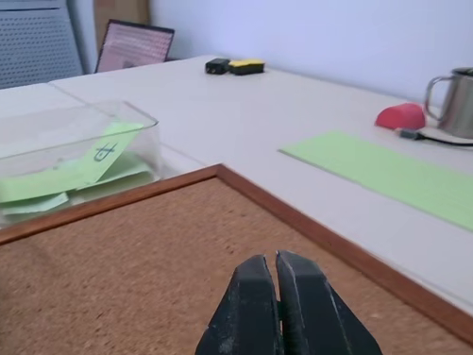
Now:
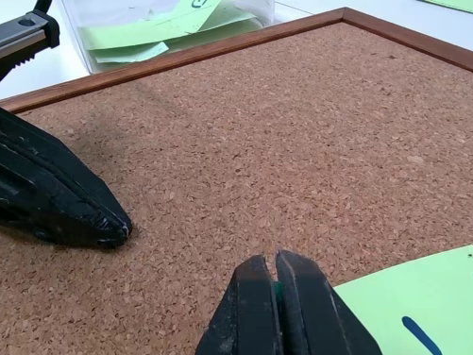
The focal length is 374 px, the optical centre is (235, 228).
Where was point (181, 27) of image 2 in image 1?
[84, 177]
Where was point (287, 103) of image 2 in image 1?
[152, 261]
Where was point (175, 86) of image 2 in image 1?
[65, 243]
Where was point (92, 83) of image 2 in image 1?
out of view
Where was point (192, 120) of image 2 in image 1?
[72, 279]
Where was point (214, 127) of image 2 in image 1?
[88, 287]
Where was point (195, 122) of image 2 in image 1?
[74, 281]
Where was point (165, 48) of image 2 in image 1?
[66, 199]
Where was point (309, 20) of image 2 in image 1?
[188, 176]
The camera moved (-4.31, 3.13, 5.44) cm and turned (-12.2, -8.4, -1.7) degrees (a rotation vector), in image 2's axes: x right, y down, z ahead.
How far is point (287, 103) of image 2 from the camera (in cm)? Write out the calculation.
In image 1: (152, 261)
Lens distortion: small
Corrected for the turn = (152, 261) rotated by (12.2, 8.4, 1.7) degrees = (208, 179)
Parallax in x = 208 - 287 = -79 px
Pixels from centre = 208 - 235 = -27 px
Depth = (focal length * move right - pixels from centre * move ahead) / parallax = (374 * (-4.31) - (-27) * 5.44) / (-79) = (-1611.94 - (-146.88)) / (-79) = -1465.06 / (-79) = 18.5 cm
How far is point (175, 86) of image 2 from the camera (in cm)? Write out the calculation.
In image 1: (65, 243)
Lens distortion: small
Corrected for the turn = (65, 243) rotated by (12.2, 8.4, 1.7) degrees = (126, 160)
Parallax in y = 160 - 86 = 74 px
Pixels from centre = 160 - 228 = -68 px
Depth = (focal length * move down - pixels from centre * move ahead) / parallax = (374 * 3.13 - (-68) * 5.44) / 74 = (1170.62 - (-369.92)) / 74 = 1540.54 / 74 = 20.8 cm
